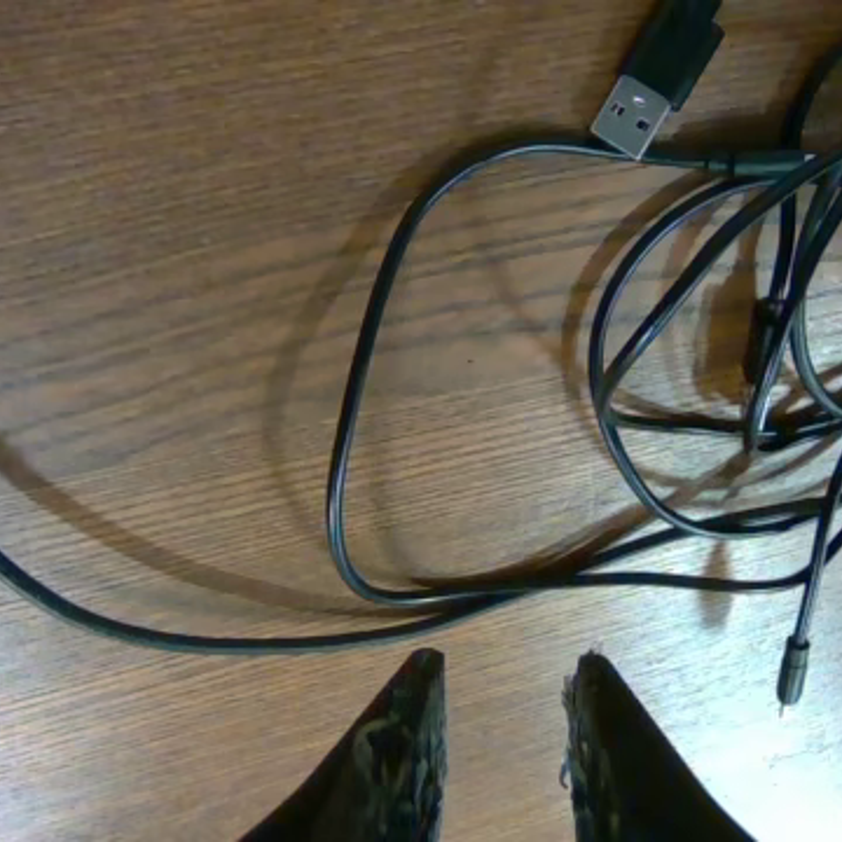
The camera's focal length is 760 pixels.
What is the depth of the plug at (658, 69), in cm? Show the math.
True span ≈ 1.4 cm
Endpoints: (630, 53), (691, 88)
Apparent span = sqrt((691 - 630)^2 + (88 - 53)^2) = 70 px
Depth = focal length * true span / apparent span = 760 * 1.4 / 70 = 15.2 cm
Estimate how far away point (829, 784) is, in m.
0.30
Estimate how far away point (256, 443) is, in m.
0.17
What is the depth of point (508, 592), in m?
0.21
